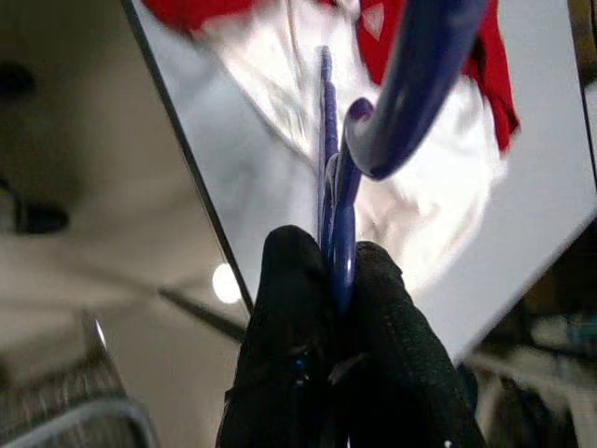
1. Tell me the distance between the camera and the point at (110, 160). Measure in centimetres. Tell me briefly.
87.5 cm, roughly.
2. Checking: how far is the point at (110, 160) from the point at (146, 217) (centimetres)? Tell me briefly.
Around 15.7 cm, point to point.
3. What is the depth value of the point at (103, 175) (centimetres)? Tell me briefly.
Somewhere near 86.9 cm.
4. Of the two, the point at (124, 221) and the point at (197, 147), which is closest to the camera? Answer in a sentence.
The closer one is the point at (197, 147).
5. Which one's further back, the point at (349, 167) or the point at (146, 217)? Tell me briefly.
The point at (146, 217), by depth.
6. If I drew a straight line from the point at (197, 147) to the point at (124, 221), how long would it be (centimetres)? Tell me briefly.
69.3 cm or so.
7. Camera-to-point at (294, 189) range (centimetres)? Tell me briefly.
Estimated at 34.3 cm.
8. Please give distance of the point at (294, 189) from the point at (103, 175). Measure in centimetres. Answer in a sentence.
My estimate is 69.6 cm.
